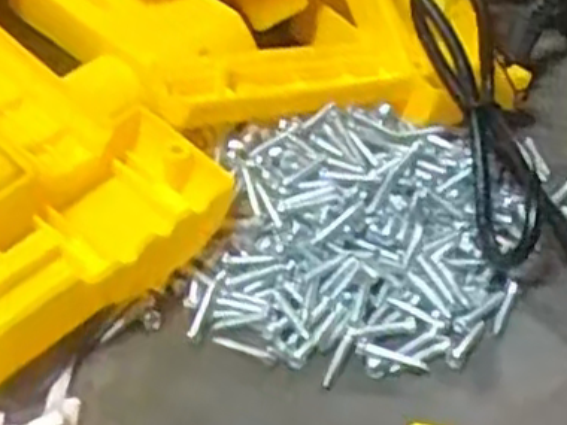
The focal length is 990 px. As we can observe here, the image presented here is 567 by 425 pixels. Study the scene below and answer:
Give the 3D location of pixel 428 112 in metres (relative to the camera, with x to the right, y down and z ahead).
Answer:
(0.056, -0.038, 0.378)

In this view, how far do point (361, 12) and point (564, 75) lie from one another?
0.102 metres

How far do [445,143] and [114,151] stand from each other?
12.5 centimetres

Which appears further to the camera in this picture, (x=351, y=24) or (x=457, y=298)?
(x=351, y=24)

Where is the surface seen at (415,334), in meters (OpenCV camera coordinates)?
(0.042, 0.039, 0.316)

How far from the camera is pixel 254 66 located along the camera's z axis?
1.235 feet

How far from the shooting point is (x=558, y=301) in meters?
0.327

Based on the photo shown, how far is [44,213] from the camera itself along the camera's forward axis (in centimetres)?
32.9

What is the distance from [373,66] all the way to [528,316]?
12.5cm

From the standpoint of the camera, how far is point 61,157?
0.336 metres

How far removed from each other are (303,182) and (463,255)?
0.197 feet

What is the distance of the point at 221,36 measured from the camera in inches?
14.67

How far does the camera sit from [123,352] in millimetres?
318

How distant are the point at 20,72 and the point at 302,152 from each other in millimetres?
105

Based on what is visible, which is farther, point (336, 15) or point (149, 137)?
point (336, 15)

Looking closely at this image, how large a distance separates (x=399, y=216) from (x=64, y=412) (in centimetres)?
12.8

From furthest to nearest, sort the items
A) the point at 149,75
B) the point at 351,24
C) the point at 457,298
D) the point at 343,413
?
the point at 351,24 → the point at 149,75 → the point at 457,298 → the point at 343,413

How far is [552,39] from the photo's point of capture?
0.465 m

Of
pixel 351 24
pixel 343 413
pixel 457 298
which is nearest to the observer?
pixel 343 413

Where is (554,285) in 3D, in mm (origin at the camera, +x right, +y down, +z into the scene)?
(91, 25, 332)

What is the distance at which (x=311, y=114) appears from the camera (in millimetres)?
365

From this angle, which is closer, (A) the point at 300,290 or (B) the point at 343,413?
(B) the point at 343,413

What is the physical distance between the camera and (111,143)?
1.115 feet
